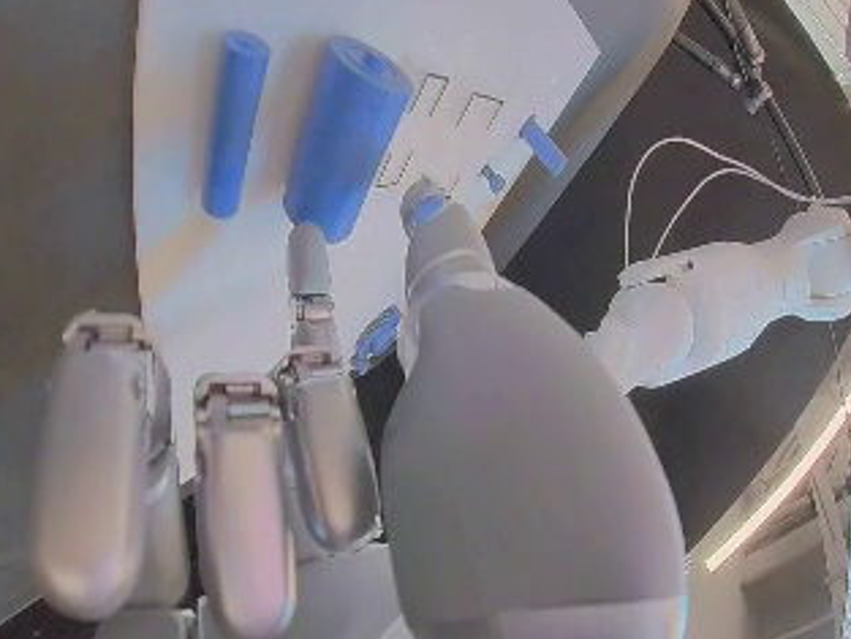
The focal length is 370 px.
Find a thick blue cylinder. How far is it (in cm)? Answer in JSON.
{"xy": [360, 96], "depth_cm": 10.7}
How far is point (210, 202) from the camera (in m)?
0.11
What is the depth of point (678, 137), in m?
0.54
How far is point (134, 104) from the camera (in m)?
0.08
